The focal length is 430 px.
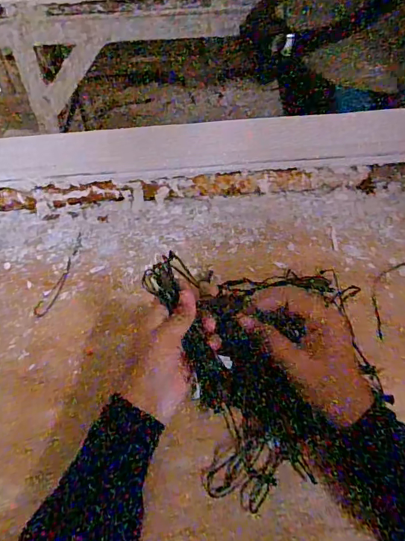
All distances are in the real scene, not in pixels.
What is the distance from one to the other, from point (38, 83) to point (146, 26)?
417 millimetres

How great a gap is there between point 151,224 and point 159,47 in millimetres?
837

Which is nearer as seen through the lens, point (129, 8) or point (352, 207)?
point (352, 207)

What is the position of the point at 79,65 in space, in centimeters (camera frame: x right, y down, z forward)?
(-39.8, -66.5, 129.7)

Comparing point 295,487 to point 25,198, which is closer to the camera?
point 295,487

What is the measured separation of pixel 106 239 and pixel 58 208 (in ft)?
0.340

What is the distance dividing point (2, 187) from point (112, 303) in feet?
0.823

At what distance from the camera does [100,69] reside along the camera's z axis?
1.295 metres

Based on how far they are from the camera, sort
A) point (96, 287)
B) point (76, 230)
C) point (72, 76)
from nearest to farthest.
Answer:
1. point (96, 287)
2. point (76, 230)
3. point (72, 76)

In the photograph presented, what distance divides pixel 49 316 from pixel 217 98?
0.927 meters

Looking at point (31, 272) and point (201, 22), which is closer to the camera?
point (31, 272)

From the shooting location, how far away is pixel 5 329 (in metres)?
0.512

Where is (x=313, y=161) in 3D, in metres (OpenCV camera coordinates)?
(0.160, -0.160, 0.611)

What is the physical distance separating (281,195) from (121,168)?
9.38 inches

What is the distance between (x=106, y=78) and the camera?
4.303 ft

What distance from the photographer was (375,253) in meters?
0.572

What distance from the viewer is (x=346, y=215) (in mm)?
612

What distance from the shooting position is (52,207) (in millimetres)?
635

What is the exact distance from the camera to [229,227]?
23.80 inches

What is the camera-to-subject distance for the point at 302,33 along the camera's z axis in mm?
718

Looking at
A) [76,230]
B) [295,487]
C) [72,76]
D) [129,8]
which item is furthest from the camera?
[72,76]

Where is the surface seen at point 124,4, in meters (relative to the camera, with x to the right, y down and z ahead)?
(-0.233, -0.794, 1.169)

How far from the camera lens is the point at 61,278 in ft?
1.831
